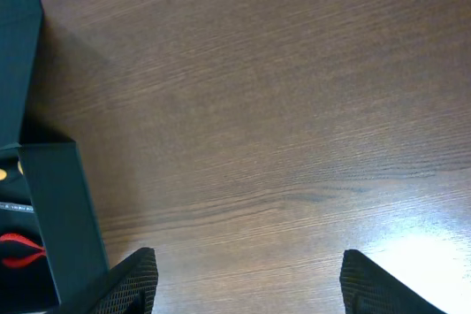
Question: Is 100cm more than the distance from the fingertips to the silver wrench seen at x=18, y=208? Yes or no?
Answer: Yes

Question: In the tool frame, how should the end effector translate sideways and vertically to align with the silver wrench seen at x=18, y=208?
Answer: Left 31.2cm, then down 14.9cm

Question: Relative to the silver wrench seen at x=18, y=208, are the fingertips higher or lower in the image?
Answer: Lower

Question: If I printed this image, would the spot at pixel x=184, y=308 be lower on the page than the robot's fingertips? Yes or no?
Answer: Yes

